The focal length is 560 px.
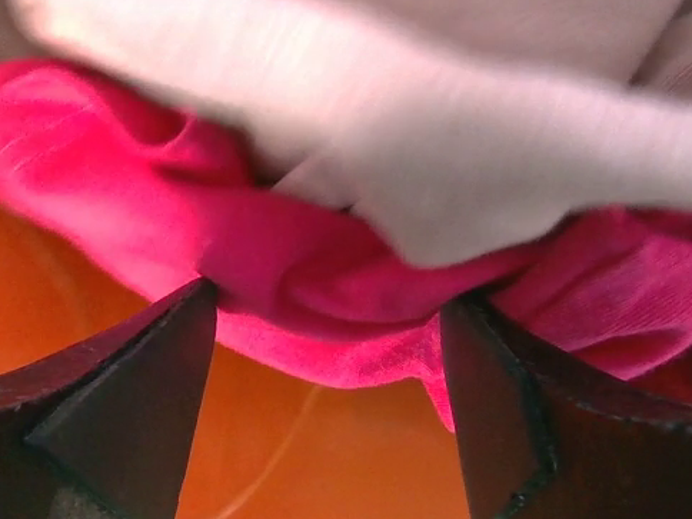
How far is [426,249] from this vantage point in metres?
0.118

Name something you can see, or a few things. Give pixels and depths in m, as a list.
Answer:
- bright crimson-pink t-shirt (292, 263): 0.126 m
- pale dusty pink t-shirt (421, 57): 0.097 m

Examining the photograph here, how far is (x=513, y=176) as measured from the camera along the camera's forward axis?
0.333ft

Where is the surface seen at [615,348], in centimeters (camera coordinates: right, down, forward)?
(6.0, 2.0, 12.5)

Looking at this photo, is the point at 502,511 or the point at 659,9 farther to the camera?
the point at 659,9

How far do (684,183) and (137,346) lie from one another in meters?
0.098

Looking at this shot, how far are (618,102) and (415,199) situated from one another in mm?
40

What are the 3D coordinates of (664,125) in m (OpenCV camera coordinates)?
(0.053, -0.022, 0.091)

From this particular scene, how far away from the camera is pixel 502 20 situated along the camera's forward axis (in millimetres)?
113

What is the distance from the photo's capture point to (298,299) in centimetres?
12.9

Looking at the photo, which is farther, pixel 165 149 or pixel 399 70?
pixel 165 149

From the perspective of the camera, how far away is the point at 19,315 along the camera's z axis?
17.2 centimetres

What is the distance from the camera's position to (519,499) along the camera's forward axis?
8.5 centimetres

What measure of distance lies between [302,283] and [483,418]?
4.8 centimetres

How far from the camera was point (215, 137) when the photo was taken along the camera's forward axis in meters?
0.126

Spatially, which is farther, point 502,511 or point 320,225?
point 320,225

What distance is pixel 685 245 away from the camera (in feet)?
0.359
